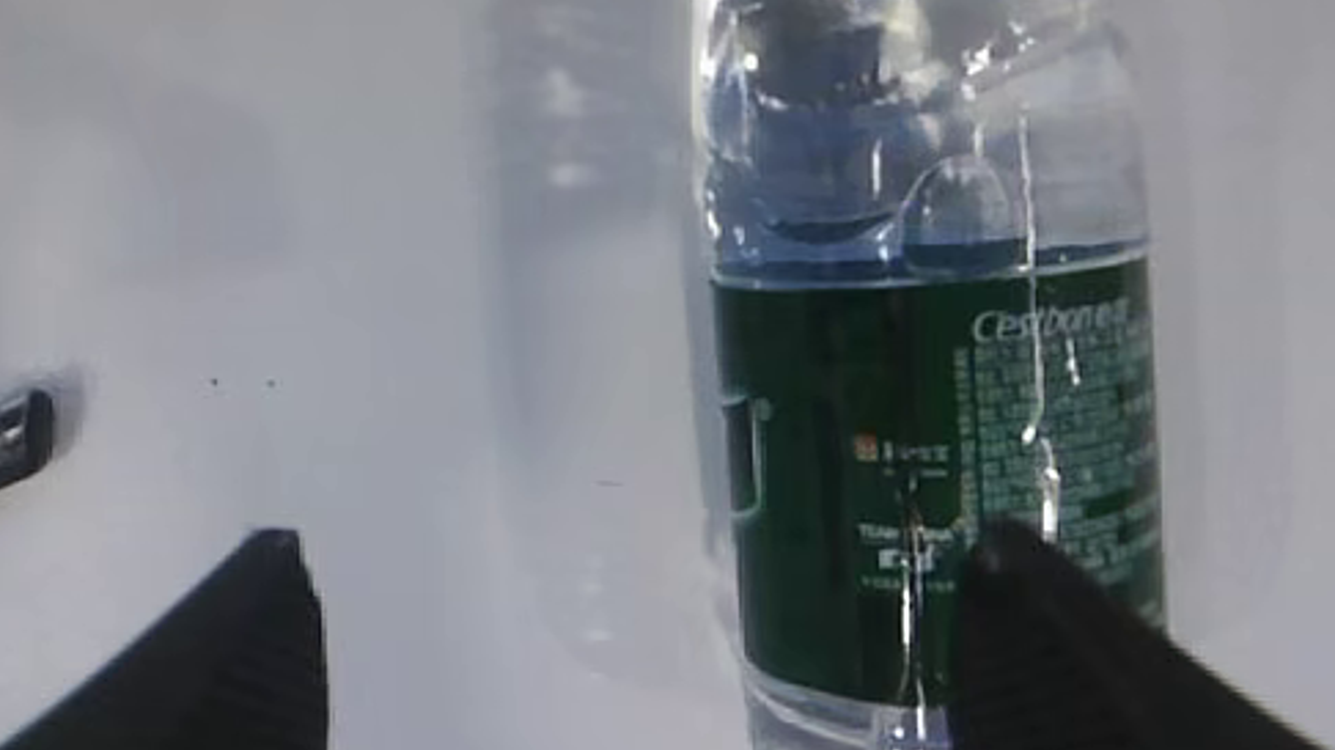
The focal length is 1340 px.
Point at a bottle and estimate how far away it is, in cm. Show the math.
Position in the image: (924, 309)
Edges: (706, 294), (1148, 279)
Size in the image = √((1148 - 706)² + (294 - 279)²) = 442 px
True size ≈ 5.8 cm
Distance = focal length × true size / size in the image = 1340 × 5.8 / 442 = 17.6 cm
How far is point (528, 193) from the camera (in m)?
0.225
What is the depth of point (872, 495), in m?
0.172
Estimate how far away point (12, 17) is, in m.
0.224
